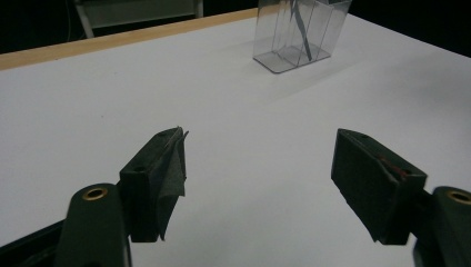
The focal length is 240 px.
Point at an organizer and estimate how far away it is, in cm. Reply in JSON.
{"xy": [299, 31], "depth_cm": 35.9}
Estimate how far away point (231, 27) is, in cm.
50.8
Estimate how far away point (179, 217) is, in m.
0.21
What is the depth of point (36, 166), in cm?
21.5
